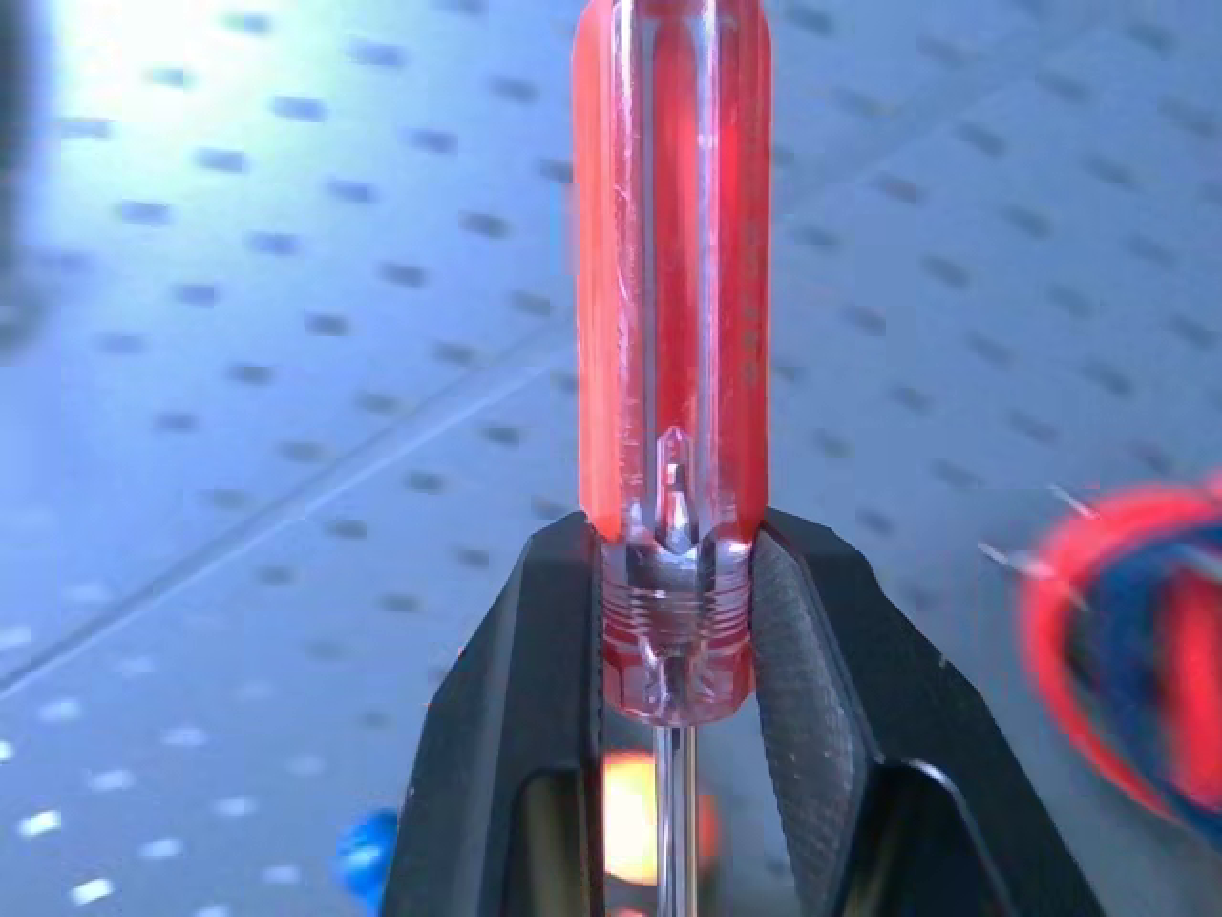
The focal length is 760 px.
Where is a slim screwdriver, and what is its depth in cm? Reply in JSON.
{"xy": [673, 75], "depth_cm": 8.4}
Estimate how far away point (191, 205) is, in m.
0.229
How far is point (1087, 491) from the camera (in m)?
0.231
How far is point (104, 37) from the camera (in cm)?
22.3
